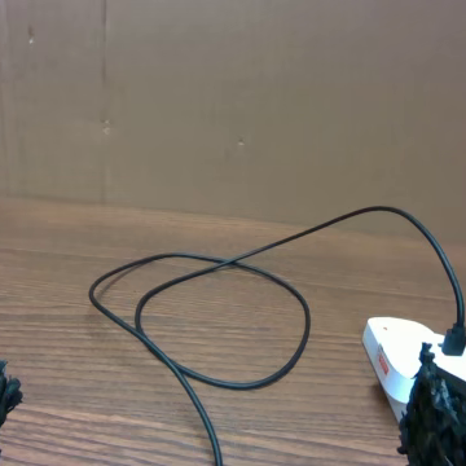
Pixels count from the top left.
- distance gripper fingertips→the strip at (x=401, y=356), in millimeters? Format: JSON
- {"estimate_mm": 259}
